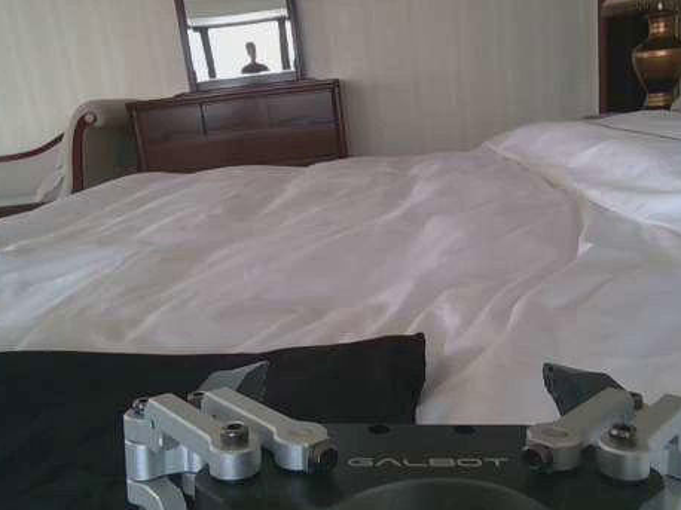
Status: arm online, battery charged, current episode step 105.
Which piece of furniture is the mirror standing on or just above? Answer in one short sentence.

The mirror is on top of the dark wooden dresser.

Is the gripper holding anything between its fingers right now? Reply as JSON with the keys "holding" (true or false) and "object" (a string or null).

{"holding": false, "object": null}

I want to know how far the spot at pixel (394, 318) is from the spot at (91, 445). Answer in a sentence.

The distance separating the spot at pixel (394, 318) and the spot at (91, 445) is roughly 266 mm.

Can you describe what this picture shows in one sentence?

A robot gripper is in front of a bed with rumpled white bedding and a dark cloth on it, with a wooden dresser, a mirror and a curved-back seat in the background.

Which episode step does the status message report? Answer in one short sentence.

The status message reports episode step 105.

